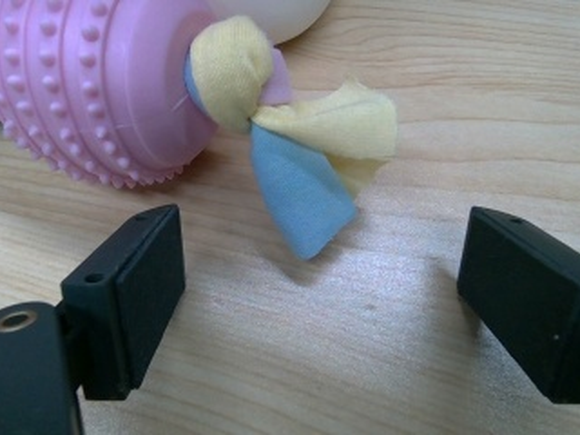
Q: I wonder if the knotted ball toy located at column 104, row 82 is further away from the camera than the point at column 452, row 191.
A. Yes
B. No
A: B.
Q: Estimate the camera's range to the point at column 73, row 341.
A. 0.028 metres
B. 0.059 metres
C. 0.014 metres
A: B.
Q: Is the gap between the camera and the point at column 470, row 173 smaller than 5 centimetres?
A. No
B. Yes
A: A.
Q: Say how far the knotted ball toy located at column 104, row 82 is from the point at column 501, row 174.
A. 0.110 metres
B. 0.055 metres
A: A.
